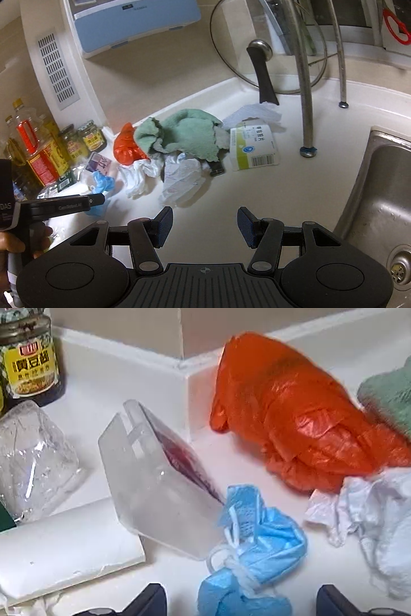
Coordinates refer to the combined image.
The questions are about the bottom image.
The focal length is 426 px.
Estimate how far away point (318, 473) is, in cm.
22.6
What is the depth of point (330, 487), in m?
0.225
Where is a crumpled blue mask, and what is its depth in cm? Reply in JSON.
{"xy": [248, 579], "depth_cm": 16.9}
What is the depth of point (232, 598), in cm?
15.0
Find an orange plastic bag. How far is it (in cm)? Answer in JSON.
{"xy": [294, 414], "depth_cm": 21.7}
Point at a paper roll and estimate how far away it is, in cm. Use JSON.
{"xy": [44, 562], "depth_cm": 18.3}
